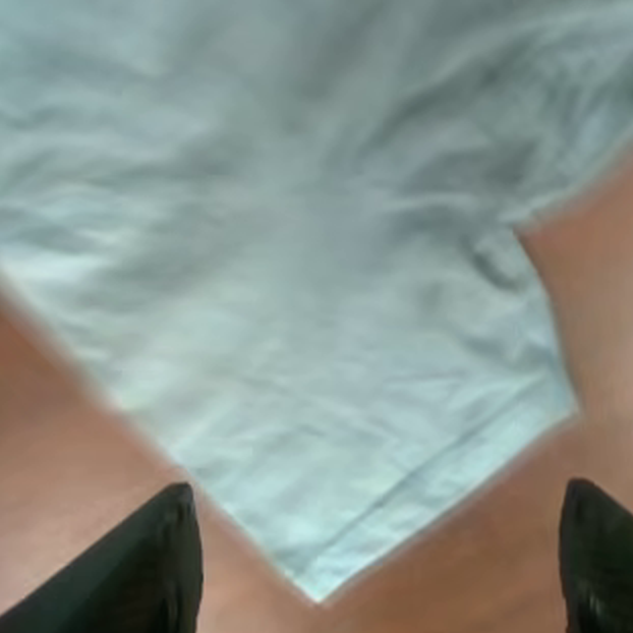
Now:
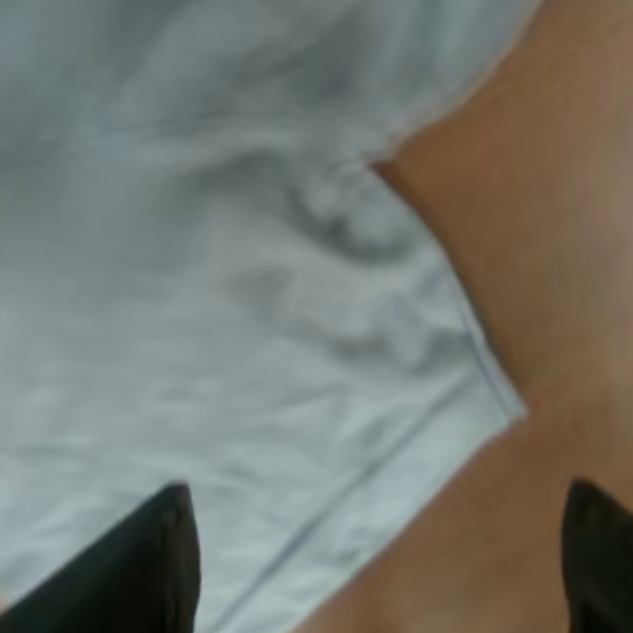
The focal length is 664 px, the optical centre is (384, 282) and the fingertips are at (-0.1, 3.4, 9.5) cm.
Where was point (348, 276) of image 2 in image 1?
[485, 294]
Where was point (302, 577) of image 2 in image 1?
[401, 511]
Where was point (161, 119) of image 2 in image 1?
[393, 179]
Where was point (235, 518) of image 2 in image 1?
[367, 456]
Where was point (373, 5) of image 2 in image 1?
[537, 135]
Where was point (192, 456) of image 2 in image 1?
[352, 404]
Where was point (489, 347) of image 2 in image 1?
[561, 359]
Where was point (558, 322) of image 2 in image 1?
[609, 351]
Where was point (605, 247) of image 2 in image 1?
out of view
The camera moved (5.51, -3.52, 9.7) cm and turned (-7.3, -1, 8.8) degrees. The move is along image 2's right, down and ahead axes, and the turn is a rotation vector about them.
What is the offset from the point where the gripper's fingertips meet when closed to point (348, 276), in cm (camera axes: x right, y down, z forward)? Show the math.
In image 1: (485, 294)
Lens distortion: small
Corrected for the turn = (485, 294) rotated by (7.3, 1, -8.8) degrees = (492, 193)
Disparity in x = 492 - 348 = 144 px
Pixels from centre = 492 - 384 = 108 px
Depth = (focal length * move right - pixels from centre * move ahead) / disparity = (664 * 5.51 - 108 * 9.7) / 144 = (3658.64 - 1047.6) / 144 = 2611.04 / 144 = 18.1 cm
Right of the camera = (x - centre x) * depth / focal length = (348 - 384) * 18.1 / 664 = -1.0 cm
Down from the camera = (y - centre y) * depth / focal length = (276 - 282) * 18.1 / 664 = -0.2 cm
Offset = (right, down, depth) - fingertips = (-1.0, -0.2, 18.1) - (-0.1, 3.4, 9.5) = (-0.9, -3.6, 8.6) cm
If I closed now, would that point be between the fingertips? no
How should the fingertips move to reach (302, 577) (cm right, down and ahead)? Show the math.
In image 1: (401, 511)
Lens distortion: small
Corrected for the turn = (401, 511) rotated by (7.3, 1, -8.8) degrees = (439, 414)
Disparity in y = 414 - 577 = -163 px
Pixels from centre = 414 - 282 = 132 px
Depth = (focal length * move down - pixels from centre * move ahead) / disparity = (664 * (-3.52) - 132 * 9.7) / (-163) = (-2337.28 - 1280.4) / (-163) = -3617.68 / (-163) = 22.2 cm
Right of the camera = (x - centre x) * depth / focal length = (302 - 384) * 22.2 / 664 = -2.7 cm
Down from the camera = (y - centre y) * depth / focal length = (577 - 282) * 22.2 / 664 = 9.9 cm
Offset = (right, down, depth) - fingertips = (-2.7, 9.9, 22.2) - (-0.1, 3.4, 9.5) = (-2.6, 6.5, 12.7) cm
If I closed now, would that point be between the fingertips? no
